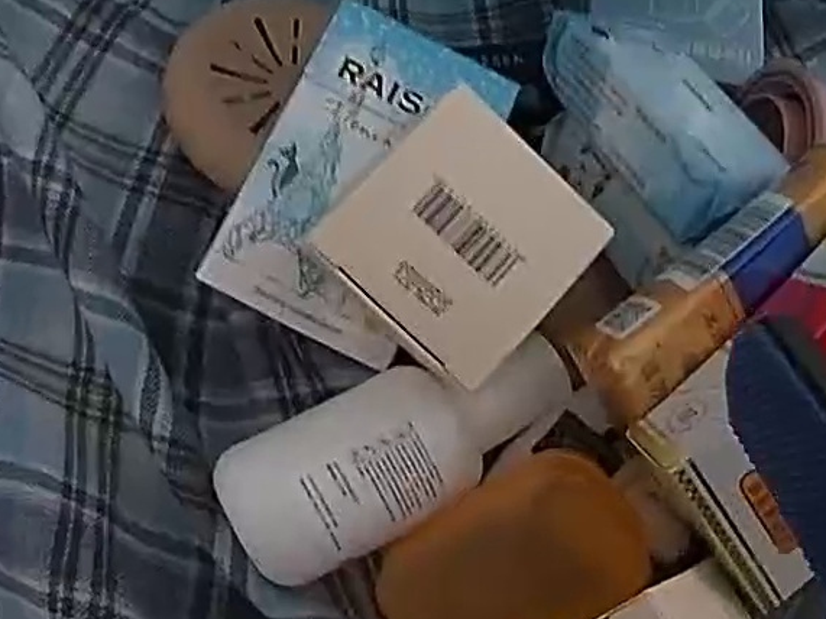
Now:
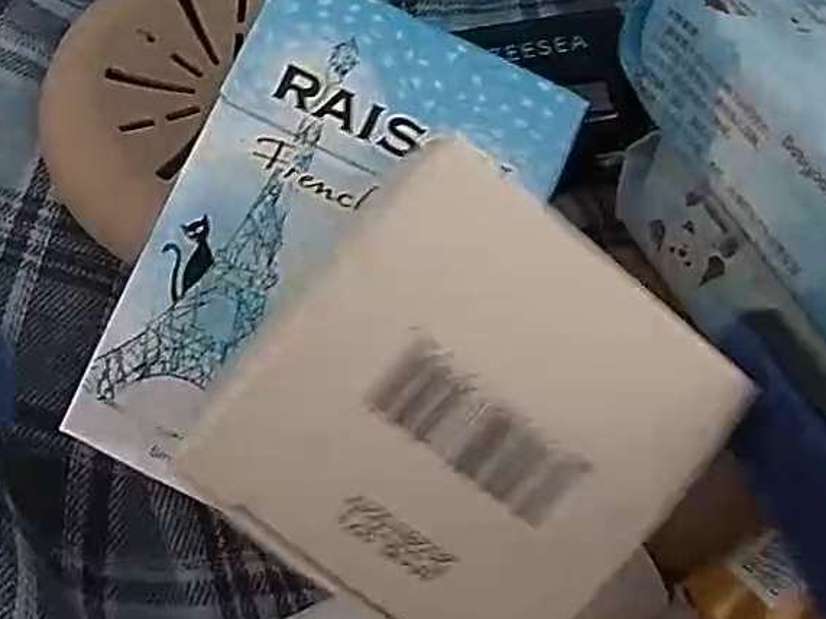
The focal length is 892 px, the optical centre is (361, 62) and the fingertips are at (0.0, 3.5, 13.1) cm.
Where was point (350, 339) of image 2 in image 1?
[397, 183]
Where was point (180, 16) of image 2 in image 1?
[255, 33]
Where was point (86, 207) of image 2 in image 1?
[199, 150]
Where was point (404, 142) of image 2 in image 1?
[412, 105]
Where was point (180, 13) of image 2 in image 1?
[255, 31]
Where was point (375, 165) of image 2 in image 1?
[396, 118]
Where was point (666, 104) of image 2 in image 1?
[570, 94]
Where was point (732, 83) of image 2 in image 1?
[608, 79]
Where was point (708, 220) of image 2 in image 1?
[593, 162]
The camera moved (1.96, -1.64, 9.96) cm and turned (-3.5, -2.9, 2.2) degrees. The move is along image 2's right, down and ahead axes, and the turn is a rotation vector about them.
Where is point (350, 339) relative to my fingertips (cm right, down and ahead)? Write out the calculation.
In image 1: (397, 183)
Lens distortion: small
With the camera's turn undone = (397, 183) rotated by (3.5, 2.9, -2.2) degrees = (446, 126)
Parallax in y = 126 - 339 = -213 px
Pixels from centre = 126 - 62 = 64 px
Depth = (focal length × move down - pixels from centre × move ahead) / parallax = (892 × (-1.64) - 64 × 9.96) / (-213) = (-1462.88 - 637.44) / (-213) = -2100.32 / (-213) = 9.9 cm
Right of the camera = (x - centre x) × depth / focal length = (350 - 361) × 9.9 / 892 = -0.1 cm
Down from the camera = (y - centre y) × depth / focal length = (339 - 62) × 9.9 / 892 = 3.1 cm
Offset = (right, down, depth) - fingertips = (-0.1, 3.1, 9.9) - (0.0, 3.5, 13.1) = (-0.1, -0.4, -3.2) cm
Between the fingers? maybe
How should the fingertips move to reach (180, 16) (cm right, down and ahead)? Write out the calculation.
In image 1: (255, 33)
Lens distortion: small
With the camera's turn undone = (255, 33) rotated by (3.5, 2.9, -2.2) degrees = (298, -18)
Parallax in x = 298 - 180 = 118 px
Pixels from centre = 298 - 361 = -63 px
Depth = (focal length × move right - pixels from centre × move ahead) / parallax = (892 × 1.96 - (-63) × 9.96) / 118 = (1748.32 - (-627.48)) / 118 = 2375.8 / 118 = 20.1 cm
Right of the camera = (x - centre x) × depth / focal length = (180 - 361) × 20.1 / 892 = -4.1 cm
Down from the camera = (y - centre y) × depth / focal length = (16 - 62) × 20.1 / 892 = -1.0 cm
Offset = (right, down, depth) - fingertips = (-4.1, -1.0, 20.1) - (0.0, 3.5, 13.1) = (-4.1, -4.5, 7.0) cm
Between the fingers? no
